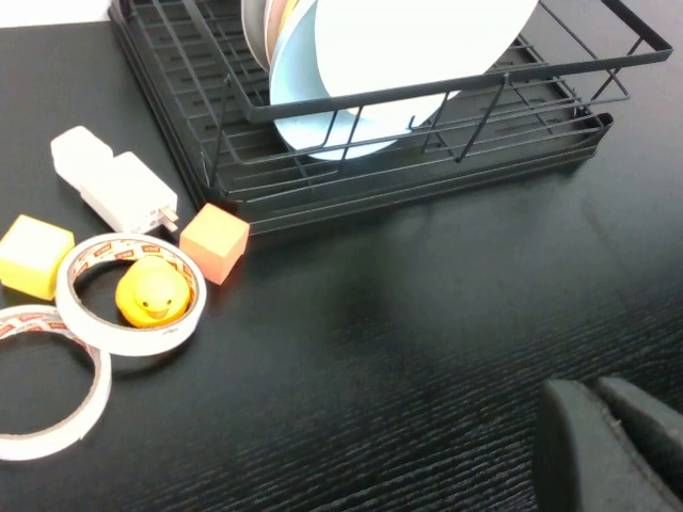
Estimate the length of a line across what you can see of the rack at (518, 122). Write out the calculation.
Real size ≈ 46.2 cm
Edge pixels: (156, 116), (612, 116)
Apparent size = 612 - 156 = 456 px
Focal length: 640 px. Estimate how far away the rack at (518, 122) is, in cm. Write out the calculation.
Distance from the camera = focal length * real size / apparent size = 640 * 46.2 / 456 = 64.8 cm
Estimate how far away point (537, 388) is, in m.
0.492
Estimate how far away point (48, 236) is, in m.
0.445
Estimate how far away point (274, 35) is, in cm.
48.8
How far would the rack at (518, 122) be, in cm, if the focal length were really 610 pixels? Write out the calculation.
Distance from the camera = focal length * real size / apparent size = 610 * 46.2 / 456 = 61.8 cm
